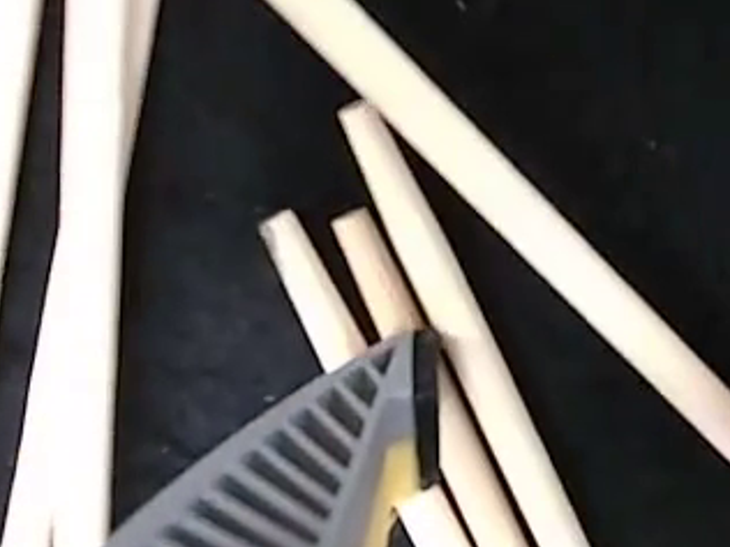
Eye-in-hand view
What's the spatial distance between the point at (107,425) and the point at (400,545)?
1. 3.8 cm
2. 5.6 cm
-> 1. 3.8 cm
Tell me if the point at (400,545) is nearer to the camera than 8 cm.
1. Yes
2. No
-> 2. No
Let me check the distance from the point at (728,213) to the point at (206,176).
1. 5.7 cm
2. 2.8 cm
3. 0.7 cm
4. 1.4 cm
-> 1. 5.7 cm
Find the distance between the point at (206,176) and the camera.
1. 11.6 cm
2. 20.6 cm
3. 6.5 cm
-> 1. 11.6 cm
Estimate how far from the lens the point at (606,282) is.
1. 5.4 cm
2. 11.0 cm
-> 2. 11.0 cm
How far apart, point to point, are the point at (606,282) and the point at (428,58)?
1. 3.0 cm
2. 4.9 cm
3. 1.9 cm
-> 1. 3.0 cm
